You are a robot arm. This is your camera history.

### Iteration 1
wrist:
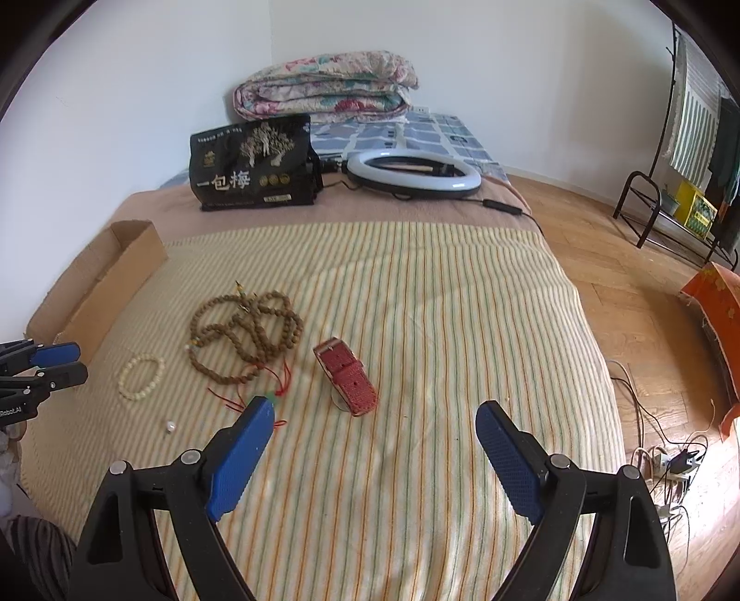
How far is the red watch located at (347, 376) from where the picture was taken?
7 inches
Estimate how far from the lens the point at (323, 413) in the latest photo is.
8 inches
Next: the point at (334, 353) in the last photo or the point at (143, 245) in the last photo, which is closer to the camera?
The point at (334, 353) in the last photo

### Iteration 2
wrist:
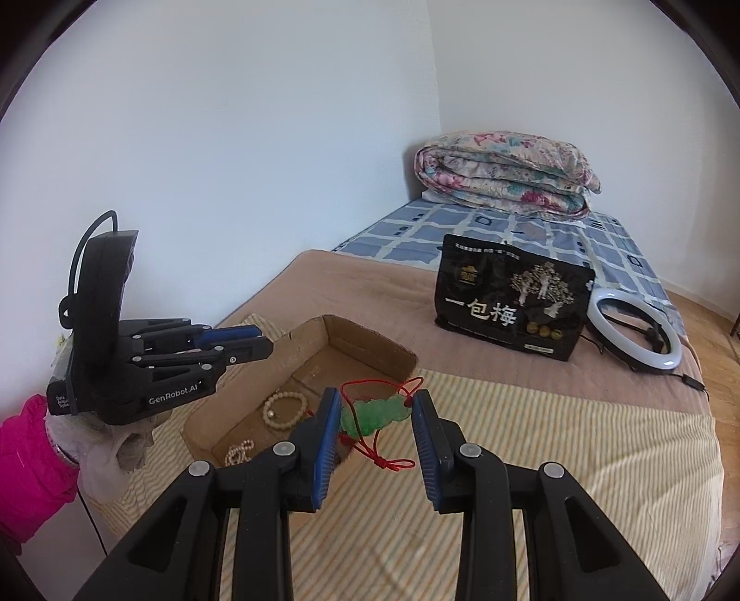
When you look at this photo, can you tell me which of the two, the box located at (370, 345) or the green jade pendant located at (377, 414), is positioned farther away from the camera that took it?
The box
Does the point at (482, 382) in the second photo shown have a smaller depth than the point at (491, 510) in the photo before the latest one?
No
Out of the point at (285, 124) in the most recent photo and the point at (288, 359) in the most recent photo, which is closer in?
The point at (288, 359) in the most recent photo

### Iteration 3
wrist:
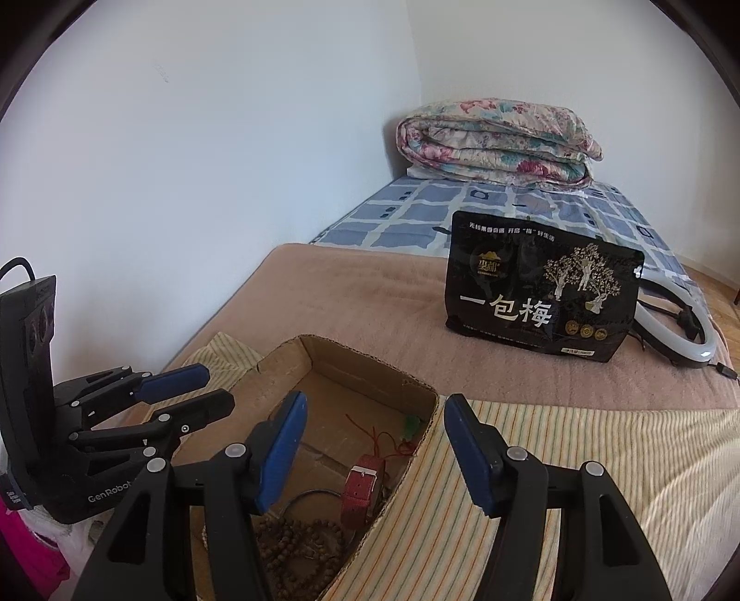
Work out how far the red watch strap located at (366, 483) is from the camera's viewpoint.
7 inches
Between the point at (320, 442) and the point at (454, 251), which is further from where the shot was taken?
The point at (454, 251)
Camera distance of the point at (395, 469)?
9 inches
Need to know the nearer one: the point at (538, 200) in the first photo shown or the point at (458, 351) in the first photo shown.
The point at (458, 351) in the first photo shown
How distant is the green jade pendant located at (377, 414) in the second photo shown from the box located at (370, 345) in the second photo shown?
10 inches
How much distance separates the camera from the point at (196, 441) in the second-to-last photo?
11 inches
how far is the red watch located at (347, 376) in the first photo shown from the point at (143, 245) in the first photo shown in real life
14 inches
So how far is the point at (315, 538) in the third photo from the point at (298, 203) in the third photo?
25 inches
